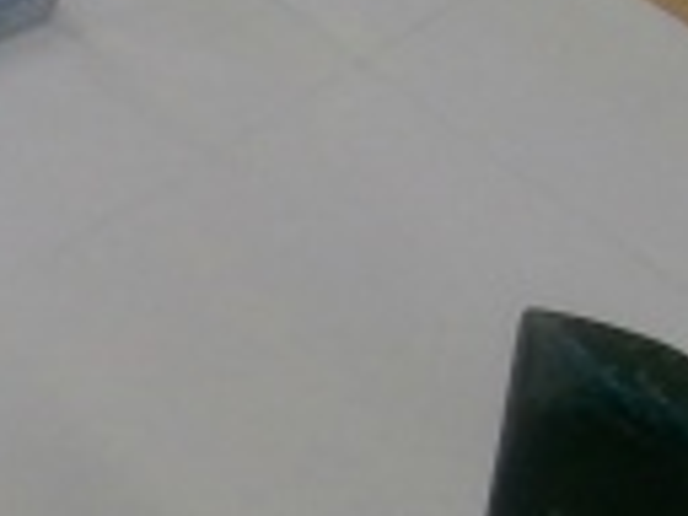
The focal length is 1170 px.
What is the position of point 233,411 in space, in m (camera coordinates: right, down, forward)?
(-0.019, 0.027, 0.205)

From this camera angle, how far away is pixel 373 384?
22.8 centimetres

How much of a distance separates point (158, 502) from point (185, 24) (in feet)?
0.48

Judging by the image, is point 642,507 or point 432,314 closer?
point 642,507

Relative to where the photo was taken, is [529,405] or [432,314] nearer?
[529,405]

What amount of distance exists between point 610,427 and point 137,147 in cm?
17.2

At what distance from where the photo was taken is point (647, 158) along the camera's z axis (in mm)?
347

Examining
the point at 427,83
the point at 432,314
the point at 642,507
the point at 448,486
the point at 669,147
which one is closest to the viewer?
the point at 642,507

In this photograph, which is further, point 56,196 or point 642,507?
point 56,196

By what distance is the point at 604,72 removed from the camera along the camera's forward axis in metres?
0.38

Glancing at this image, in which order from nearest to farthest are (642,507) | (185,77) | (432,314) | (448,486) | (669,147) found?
1. (642,507)
2. (448,486)
3. (432,314)
4. (185,77)
5. (669,147)

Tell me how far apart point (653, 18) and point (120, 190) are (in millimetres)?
243

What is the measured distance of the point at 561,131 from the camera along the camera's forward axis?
1.109 ft

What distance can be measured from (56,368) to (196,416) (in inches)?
1.00

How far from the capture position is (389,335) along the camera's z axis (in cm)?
24.1

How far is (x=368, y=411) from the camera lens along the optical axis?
222mm

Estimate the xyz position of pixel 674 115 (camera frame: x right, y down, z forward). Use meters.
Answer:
(0.091, -0.040, 0.375)

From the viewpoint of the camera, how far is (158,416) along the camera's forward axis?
195mm

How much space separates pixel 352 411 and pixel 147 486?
49mm

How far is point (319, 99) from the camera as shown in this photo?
0.29 m

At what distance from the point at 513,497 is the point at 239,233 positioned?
14.8 cm

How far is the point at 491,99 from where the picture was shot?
334 millimetres

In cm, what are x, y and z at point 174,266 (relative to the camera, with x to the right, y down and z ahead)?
(-3.2, 0.1, 22.5)
